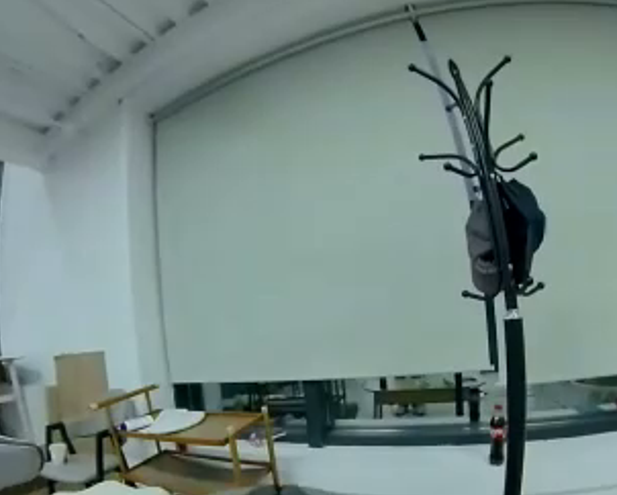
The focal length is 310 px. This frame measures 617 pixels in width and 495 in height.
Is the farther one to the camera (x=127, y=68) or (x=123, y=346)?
(x=127, y=68)

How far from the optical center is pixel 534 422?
1150mm

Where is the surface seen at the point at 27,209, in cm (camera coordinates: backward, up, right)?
(-228.4, 50.8, -256.0)

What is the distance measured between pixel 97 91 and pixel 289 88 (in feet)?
4.648

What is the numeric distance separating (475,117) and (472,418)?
4.677 ft

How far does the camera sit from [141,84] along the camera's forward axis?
1820 mm

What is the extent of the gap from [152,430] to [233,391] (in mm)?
972

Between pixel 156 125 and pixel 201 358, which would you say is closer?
pixel 201 358

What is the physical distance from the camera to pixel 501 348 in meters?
1.129

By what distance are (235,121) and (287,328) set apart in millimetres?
1218

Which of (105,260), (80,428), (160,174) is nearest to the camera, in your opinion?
(80,428)

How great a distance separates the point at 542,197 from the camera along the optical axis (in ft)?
3.918

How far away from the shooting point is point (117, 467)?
3.517 feet

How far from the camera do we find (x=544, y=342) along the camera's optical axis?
1.077 meters

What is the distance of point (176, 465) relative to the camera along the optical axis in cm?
108.7

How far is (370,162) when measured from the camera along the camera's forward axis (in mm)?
1478

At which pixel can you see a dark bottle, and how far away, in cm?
[499,430], 94.8 cm

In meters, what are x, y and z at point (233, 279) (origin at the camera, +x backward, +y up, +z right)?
(-1.611, -0.160, -0.395)
